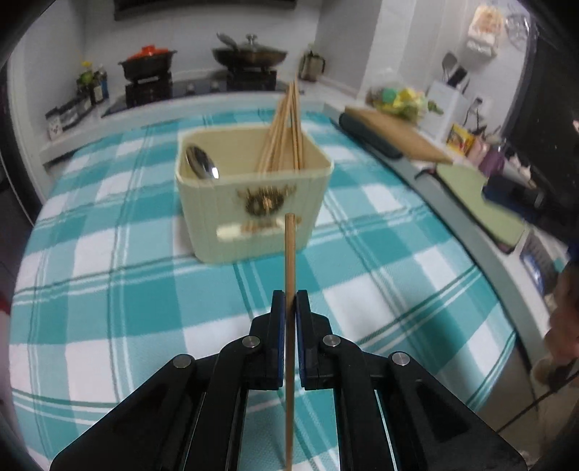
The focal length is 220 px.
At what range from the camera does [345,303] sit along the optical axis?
0.848 ft

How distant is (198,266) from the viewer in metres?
0.261

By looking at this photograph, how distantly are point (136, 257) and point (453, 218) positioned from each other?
1.841 feet

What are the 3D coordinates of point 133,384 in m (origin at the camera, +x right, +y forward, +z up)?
(-0.158, 0.152, -0.148)

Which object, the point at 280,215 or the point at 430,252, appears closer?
the point at 280,215

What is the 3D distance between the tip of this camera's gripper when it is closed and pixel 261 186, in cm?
10.9

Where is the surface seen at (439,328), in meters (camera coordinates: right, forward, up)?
(0.215, 0.244, -0.125)

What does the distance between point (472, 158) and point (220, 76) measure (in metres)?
1.199

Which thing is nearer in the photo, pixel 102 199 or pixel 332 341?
pixel 332 341

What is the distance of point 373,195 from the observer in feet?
1.368

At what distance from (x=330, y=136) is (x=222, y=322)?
566 mm

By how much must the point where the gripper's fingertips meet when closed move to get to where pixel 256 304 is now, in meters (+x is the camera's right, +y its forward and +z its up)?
(-0.034, 0.112, -0.038)

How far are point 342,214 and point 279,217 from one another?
0.165 metres

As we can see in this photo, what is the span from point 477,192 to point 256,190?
1.810ft

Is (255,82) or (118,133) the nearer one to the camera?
(118,133)

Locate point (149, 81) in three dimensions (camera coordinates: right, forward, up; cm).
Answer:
(-53.9, 58.4, 62.0)

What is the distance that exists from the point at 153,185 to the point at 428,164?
23.60 inches

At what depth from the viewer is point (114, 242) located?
25.7cm

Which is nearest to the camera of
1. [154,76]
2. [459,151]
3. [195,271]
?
[195,271]

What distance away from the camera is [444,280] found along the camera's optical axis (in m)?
0.300

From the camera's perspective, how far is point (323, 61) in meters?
0.882

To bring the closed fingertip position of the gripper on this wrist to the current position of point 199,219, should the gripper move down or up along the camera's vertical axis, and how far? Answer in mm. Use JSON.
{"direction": "up", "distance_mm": 54}

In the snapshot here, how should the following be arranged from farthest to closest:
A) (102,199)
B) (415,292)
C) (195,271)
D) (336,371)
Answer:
(102,199) > (415,292) > (195,271) > (336,371)

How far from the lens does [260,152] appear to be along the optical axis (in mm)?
297

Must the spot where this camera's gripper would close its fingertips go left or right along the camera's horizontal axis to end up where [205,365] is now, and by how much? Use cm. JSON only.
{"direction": "left", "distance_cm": 2.7}

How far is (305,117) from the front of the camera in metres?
0.665

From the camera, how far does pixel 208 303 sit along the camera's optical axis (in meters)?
0.233
